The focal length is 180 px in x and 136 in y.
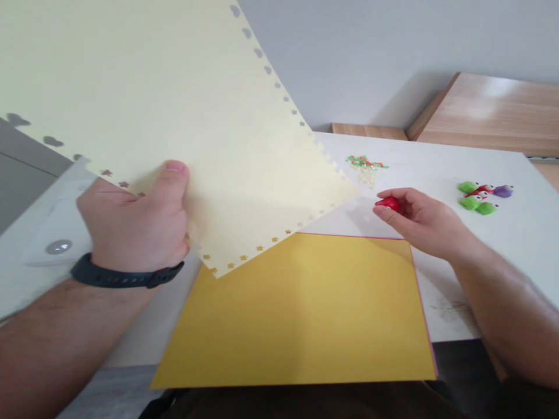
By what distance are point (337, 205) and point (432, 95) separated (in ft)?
3.17

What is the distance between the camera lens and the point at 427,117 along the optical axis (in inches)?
25.56

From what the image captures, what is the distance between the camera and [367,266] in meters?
0.24

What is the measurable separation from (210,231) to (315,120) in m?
0.95

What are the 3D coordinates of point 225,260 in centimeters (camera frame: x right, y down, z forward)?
(-5.0, 6.7, 20.2)

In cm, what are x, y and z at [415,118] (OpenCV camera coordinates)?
(66.3, -59.8, 74.6)

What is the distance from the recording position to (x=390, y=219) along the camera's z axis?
0.20 meters

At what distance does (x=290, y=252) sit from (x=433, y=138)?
99.1 cm

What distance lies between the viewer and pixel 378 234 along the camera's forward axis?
10.90 inches

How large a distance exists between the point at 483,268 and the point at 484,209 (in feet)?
0.78

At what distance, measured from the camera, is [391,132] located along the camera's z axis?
82.1 centimetres

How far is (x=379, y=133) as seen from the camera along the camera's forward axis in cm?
81.6

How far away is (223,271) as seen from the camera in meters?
0.20

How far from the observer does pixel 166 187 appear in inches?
7.52

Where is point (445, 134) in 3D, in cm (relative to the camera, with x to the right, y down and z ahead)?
(77.3, -47.4, 68.2)

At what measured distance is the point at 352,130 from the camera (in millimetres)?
824
